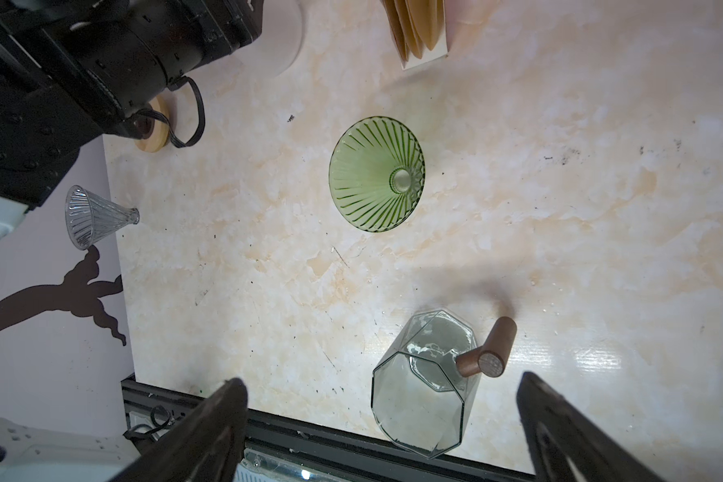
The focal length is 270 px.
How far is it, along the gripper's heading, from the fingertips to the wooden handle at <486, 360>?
Approx. 80 mm.
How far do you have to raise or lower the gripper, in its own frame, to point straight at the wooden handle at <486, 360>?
It's 84 mm down in the gripper's frame.
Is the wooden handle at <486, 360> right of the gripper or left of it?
My answer: right.
